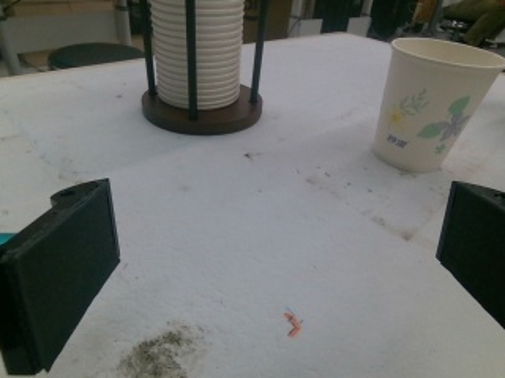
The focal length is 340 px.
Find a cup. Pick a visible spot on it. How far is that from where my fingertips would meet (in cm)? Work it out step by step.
Where the fingertips would meet: pixel (275, 211), depth ≈ 11.4 cm
Cup: pixel (442, 71), depth ≈ 20.9 cm
Ahead = object depth − fingertip depth = 20.9 − 11.4 = 9.5 cm
Right of the fingertips ≈ 11.1 cm
Down from the fingertips ≈ -8.0 cm
Straight-line distance = √(ahead² + right² + down²) = √(9.5² + 11.1² + (-8.0)²) = 16.7 cm
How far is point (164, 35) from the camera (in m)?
0.258
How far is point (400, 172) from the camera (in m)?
0.253
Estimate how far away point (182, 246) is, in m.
0.174
